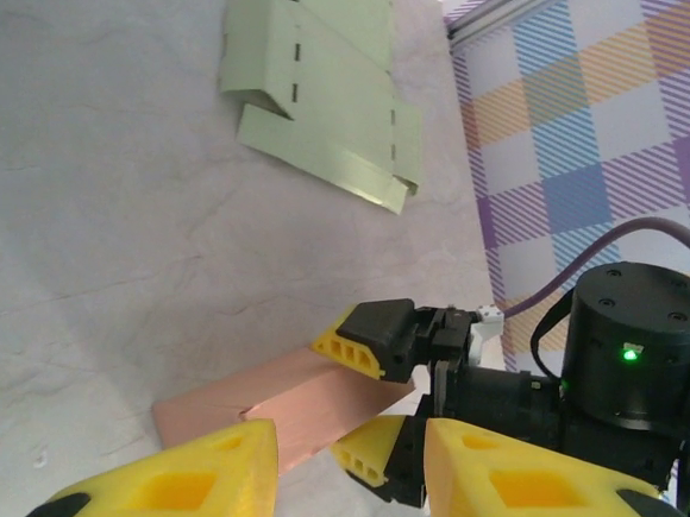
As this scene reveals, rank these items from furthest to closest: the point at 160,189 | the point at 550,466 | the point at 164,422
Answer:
1. the point at 160,189
2. the point at 164,422
3. the point at 550,466

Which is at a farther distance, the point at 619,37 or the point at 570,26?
the point at 570,26

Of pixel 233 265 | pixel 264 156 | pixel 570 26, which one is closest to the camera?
pixel 233 265

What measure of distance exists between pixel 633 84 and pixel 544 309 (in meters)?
0.343

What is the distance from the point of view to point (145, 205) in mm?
330

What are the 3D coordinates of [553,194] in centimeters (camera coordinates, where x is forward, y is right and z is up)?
(71.7, 32.2, 9.9)

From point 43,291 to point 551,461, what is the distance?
29.2cm

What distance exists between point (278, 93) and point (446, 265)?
0.321 metres

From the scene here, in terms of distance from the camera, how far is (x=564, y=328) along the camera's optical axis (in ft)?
2.285

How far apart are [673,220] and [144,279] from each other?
64.7 cm

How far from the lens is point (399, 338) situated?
26.5cm

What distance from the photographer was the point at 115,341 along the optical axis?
0.976 ft

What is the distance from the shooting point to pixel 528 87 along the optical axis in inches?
29.61

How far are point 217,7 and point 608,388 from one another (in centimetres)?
41.8

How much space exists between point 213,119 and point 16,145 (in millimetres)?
148

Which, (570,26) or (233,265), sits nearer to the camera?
(233,265)

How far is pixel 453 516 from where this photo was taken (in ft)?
0.230

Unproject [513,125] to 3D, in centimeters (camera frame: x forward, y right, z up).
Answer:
(76.8, 27.7, 21.9)

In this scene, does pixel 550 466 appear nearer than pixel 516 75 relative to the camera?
Yes

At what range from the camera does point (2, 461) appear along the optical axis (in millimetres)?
244

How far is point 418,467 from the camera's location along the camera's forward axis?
279mm

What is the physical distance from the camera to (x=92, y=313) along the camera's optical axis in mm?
290

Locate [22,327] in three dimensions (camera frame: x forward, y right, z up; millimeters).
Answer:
(262, -183, -39)
